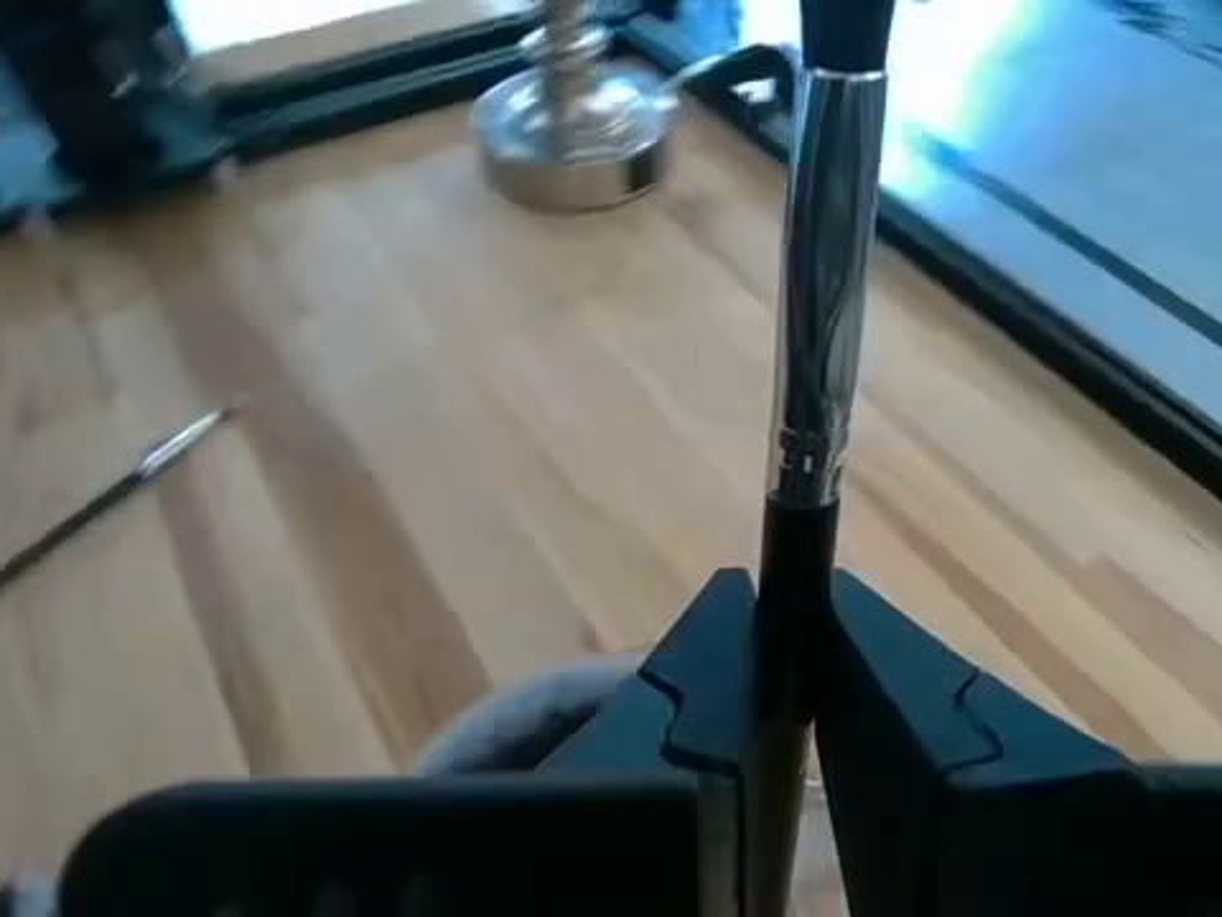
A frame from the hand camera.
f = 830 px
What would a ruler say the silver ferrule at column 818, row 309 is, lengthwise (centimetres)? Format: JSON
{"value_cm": 4.2}
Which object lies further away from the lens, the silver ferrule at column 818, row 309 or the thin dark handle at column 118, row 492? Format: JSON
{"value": "thin dark handle"}
